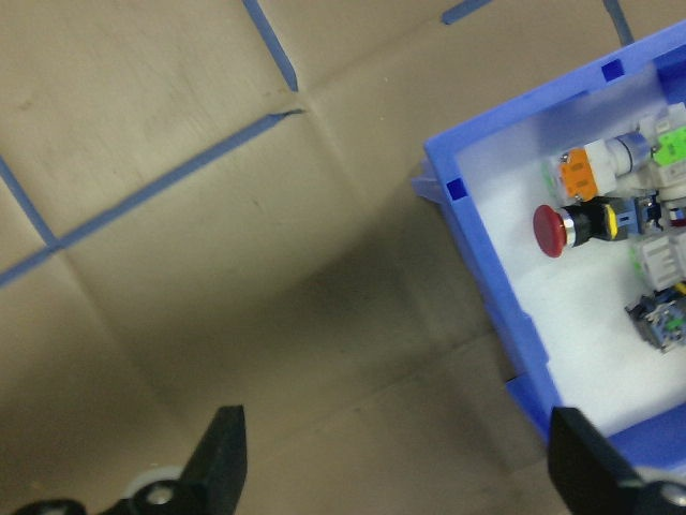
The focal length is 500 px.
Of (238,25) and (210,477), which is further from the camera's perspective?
(238,25)

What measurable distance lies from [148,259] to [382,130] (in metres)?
0.216

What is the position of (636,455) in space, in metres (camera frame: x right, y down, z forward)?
(0.226, 0.154, 0.387)

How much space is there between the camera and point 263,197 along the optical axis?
397 millimetres

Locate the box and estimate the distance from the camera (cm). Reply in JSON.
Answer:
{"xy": [482, 269], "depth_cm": 27.1}

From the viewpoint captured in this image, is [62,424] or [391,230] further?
[62,424]

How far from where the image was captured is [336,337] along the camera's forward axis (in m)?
0.416

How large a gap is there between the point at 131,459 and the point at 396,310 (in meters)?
0.268

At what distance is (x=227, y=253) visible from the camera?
0.405 m

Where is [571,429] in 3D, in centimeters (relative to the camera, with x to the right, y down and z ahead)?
(5.6, 4.3, 12.5)

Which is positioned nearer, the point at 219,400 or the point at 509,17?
the point at 509,17

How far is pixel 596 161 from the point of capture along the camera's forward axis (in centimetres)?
31.1

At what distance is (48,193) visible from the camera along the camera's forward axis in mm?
400

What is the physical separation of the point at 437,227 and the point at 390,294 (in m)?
0.066

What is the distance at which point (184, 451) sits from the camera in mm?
436

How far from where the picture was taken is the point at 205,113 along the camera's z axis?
15.23 inches

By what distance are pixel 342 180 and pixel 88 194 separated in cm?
20.5

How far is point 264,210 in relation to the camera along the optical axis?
0.399 metres
